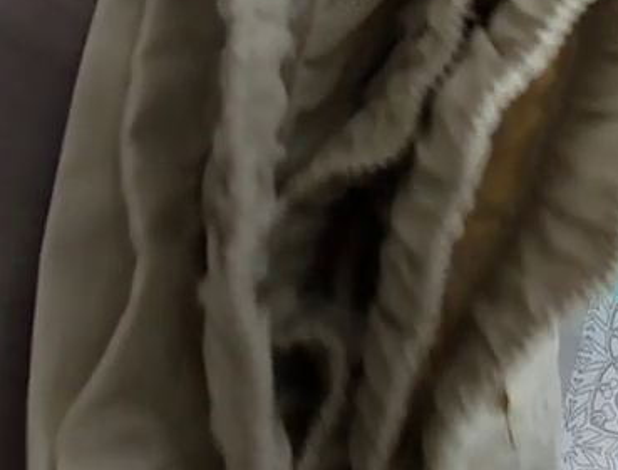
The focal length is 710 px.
If I'm looking through this camera, how far away is pixel [484, 76]?

Approx. 8.7 cm.

What's the distance from my viewpoint to pixel [456, 17]?

Approx. 9.1 cm.

For this image, is pixel [511, 231] less than 23 cm away from the camera?

Yes.

What's the distance to pixel [69, 203] from the camera position?

Approx. 10.1 cm.

